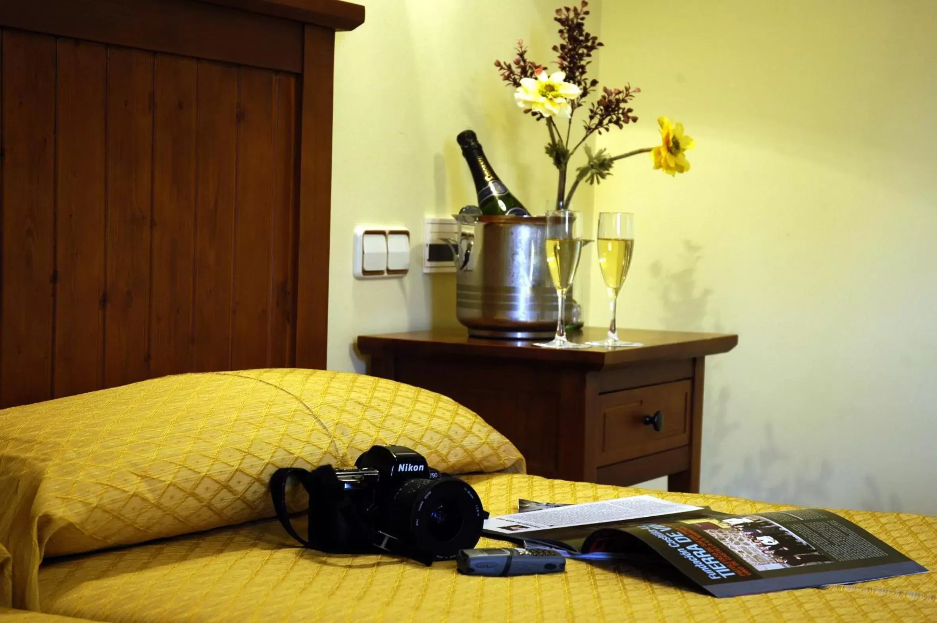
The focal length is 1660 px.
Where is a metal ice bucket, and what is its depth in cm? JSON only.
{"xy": [504, 277], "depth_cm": 236.2}
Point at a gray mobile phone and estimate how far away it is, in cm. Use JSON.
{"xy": [509, 561], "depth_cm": 149.4}
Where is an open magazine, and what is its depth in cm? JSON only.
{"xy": [712, 541], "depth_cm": 151.9}
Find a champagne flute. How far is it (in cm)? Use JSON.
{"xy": [614, 264], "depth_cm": 230.9}
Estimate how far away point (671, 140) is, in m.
2.429
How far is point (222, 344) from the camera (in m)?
2.131
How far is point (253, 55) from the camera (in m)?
2.145
